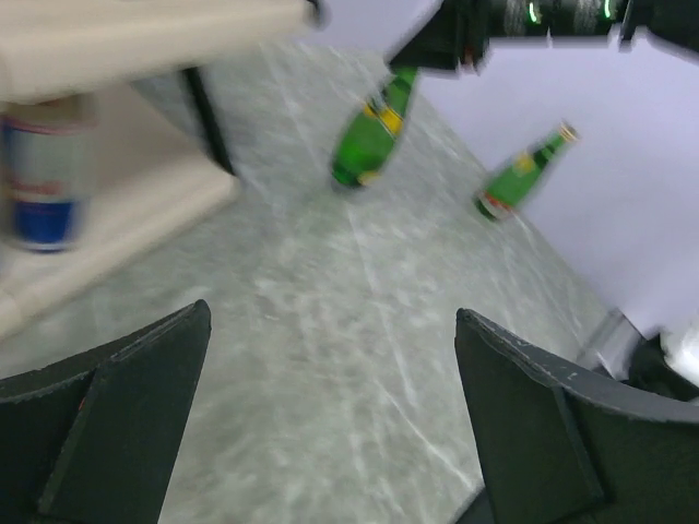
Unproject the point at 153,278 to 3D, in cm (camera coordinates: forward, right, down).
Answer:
(38.9, -17.8, 1.3)

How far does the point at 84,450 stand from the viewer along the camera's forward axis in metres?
0.080

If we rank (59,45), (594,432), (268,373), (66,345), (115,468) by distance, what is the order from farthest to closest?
(268,373), (66,345), (59,45), (115,468), (594,432)

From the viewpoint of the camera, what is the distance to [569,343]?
653mm

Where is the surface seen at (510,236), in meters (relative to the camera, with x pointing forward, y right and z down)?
(0.742, 0.283, -0.050)

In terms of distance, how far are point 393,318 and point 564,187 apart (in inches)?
19.33

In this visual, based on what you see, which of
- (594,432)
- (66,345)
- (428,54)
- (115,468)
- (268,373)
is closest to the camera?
(594,432)

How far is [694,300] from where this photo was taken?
0.700 m

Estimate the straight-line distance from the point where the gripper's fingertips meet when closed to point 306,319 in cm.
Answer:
30.1

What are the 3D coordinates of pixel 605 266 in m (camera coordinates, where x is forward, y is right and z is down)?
(0.775, 0.471, 0.004)

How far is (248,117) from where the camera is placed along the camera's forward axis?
0.579 m

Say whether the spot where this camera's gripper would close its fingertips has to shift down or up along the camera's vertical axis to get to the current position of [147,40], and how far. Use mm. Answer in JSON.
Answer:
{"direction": "up", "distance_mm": 135}

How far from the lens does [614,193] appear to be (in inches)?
28.86

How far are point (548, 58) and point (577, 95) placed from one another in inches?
3.29

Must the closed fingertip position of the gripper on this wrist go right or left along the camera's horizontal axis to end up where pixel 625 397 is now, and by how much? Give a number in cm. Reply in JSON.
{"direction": "right", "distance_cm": 5.4}

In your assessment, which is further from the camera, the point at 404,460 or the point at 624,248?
the point at 624,248

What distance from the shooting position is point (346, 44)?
0.846 m

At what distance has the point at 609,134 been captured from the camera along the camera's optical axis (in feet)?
2.344

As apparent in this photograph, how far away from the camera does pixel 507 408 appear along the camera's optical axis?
3.96 inches

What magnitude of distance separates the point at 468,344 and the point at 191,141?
0.465m

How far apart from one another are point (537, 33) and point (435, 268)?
12.03 inches

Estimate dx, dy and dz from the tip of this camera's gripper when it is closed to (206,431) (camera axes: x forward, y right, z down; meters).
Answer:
(0.192, -0.107, 0.116)

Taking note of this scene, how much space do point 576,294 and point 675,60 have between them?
1.261 ft

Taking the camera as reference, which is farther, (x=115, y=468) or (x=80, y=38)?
(x=80, y=38)

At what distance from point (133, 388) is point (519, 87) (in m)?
0.862

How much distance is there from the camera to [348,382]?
1.405 feet

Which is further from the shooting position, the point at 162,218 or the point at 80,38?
the point at 162,218
